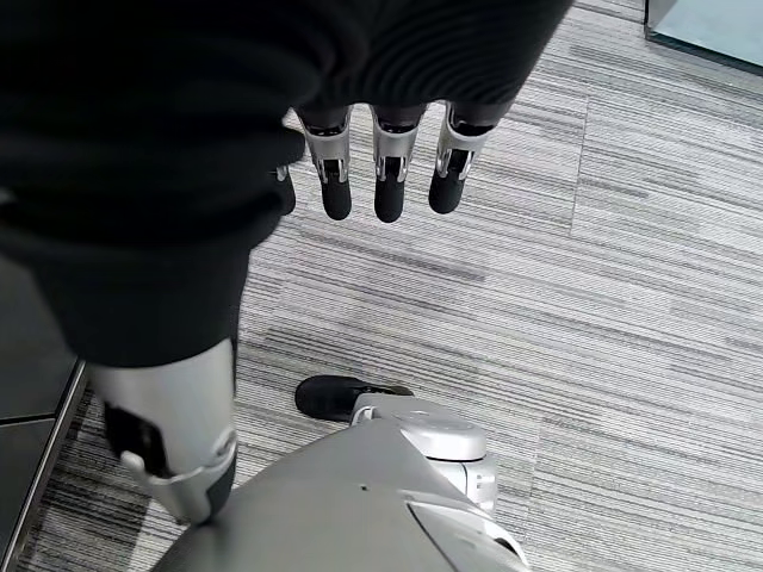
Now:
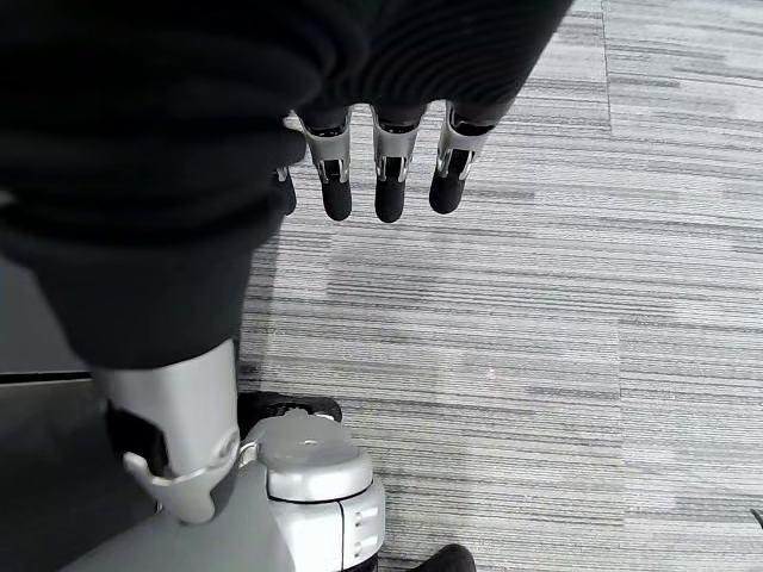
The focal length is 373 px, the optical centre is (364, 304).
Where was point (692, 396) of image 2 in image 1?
[601, 507]
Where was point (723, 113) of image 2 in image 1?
[685, 230]
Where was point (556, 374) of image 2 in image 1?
hidden
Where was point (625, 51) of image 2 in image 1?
[601, 155]
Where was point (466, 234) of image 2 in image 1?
[412, 303]
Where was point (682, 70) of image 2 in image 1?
[653, 182]
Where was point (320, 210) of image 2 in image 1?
[276, 253]
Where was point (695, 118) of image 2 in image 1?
[657, 231]
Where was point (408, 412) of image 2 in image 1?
hidden
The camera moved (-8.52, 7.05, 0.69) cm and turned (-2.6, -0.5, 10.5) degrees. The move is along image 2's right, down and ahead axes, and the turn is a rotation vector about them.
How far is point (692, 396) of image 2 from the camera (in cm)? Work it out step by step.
Match in image 1: (601, 507)
Lens distortion: small
Corrected for the turn = (601, 507) rotated by (2.6, 0.5, -10.5) degrees = (632, 441)
Parallax in x = 632 − 692 = -60 px
Pixels from centre = 632 − 364 = 268 px
Depth = (focal length × move right − pixels from centre × move ahead) / parallax = (373 × (-8.52) − 268 × 0.69) / (-60) = (-3177.96 − 184.92) / (-60) = -3362.88 / (-60) = 56.0 cm
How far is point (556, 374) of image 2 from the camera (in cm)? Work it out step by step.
Match in image 1: hidden, so can't triangulate
Depth ≈ 57.2 cm
